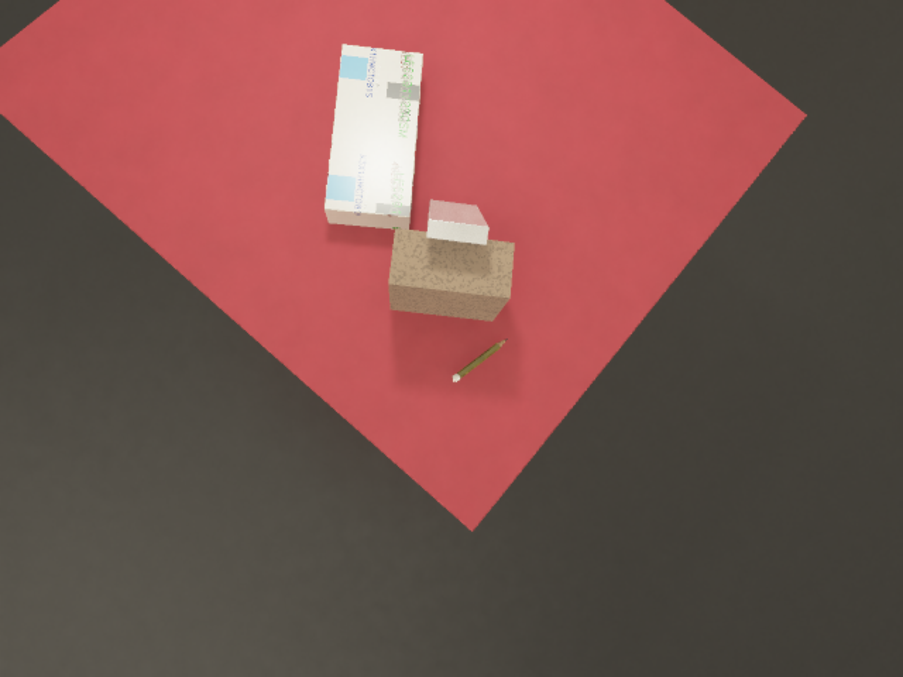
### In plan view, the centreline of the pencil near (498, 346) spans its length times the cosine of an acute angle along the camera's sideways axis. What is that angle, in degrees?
38 deg

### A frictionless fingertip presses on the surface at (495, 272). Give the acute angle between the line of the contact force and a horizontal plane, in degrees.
90 deg

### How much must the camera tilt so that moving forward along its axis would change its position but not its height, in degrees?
78 deg

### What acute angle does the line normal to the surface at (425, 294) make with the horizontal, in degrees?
1 deg

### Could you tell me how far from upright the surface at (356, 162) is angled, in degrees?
90 deg

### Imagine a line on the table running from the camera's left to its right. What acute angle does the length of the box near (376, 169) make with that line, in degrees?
86 deg

